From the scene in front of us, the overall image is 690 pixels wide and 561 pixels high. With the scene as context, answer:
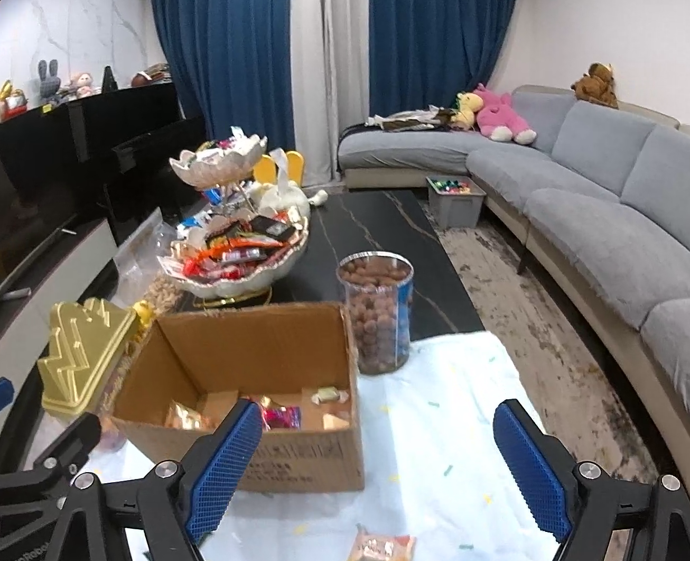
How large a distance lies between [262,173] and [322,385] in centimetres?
102.5

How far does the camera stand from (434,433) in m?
0.347

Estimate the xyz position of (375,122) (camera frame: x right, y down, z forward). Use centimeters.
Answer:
(18.0, -104.0, 195.6)

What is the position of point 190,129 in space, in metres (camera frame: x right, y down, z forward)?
(-1.165, -1.139, 2.056)

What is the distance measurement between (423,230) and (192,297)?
56.5cm

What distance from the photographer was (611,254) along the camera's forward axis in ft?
2.183

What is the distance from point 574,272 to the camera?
87.5cm

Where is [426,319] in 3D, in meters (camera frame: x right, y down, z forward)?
(0.134, 0.064, 0.527)

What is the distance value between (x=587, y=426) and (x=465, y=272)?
0.822 m

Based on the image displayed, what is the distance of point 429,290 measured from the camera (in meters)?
0.592

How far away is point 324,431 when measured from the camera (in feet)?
0.699

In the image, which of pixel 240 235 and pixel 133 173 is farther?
pixel 133 173

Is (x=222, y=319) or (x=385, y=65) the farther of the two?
(x=385, y=65)

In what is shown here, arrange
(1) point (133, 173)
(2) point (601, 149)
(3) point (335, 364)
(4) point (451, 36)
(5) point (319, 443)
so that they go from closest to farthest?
(5) point (319, 443) → (3) point (335, 364) → (2) point (601, 149) → (1) point (133, 173) → (4) point (451, 36)

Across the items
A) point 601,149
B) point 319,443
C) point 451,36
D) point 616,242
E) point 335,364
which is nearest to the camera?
point 319,443

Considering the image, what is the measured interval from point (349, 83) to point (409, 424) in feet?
8.301

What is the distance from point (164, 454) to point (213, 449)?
24.8 centimetres

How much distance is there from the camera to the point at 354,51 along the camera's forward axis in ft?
6.797

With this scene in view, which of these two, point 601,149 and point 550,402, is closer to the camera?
point 550,402

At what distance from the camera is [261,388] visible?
40.3 cm

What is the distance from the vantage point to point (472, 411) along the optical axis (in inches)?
14.33

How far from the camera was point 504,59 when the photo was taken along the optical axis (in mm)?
2060

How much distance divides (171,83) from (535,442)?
3.006 m
